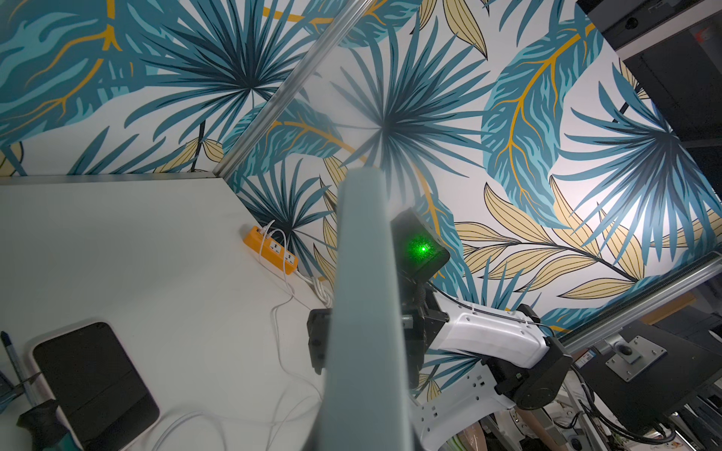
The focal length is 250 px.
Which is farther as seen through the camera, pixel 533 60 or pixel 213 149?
pixel 213 149

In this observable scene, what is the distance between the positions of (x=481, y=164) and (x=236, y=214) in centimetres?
68.9

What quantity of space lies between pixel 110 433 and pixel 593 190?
3.230ft

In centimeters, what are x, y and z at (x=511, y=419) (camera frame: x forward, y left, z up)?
(117.0, -70.3, -84.7)

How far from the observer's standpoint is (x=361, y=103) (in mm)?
705

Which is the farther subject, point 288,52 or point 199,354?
point 288,52

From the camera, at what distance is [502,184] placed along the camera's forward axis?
670 mm

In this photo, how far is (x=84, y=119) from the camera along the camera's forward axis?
0.405m

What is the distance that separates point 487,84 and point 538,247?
425 mm

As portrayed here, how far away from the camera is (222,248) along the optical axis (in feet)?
1.971

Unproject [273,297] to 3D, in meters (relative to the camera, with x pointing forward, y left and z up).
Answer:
(0.633, 0.217, -0.171)

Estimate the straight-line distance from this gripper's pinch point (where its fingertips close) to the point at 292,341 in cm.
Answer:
55.8

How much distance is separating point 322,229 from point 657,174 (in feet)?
2.824

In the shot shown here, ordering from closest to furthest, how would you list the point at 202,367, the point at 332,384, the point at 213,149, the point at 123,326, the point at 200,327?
the point at 332,384, the point at 123,326, the point at 202,367, the point at 200,327, the point at 213,149

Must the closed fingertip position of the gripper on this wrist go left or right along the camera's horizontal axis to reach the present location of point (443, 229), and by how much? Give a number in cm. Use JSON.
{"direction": "right", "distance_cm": 23.5}

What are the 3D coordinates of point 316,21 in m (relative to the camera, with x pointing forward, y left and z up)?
(0.618, 0.108, 0.465)

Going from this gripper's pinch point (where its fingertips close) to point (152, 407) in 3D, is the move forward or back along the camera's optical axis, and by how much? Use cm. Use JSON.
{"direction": "forward", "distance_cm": 23.4}

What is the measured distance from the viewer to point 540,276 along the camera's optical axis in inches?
27.55

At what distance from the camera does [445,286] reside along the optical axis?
2.470 feet

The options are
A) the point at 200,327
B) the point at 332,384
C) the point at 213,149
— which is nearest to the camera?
the point at 332,384

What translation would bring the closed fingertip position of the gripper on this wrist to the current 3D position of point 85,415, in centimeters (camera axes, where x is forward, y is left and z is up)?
(18.7, 30.8, -15.0)

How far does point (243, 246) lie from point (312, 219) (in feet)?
0.707

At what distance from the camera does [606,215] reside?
63.9 cm

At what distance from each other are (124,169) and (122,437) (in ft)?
1.561

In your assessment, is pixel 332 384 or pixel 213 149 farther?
pixel 213 149

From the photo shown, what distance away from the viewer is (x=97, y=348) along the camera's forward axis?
1.059ft

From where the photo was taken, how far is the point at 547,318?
0.722m
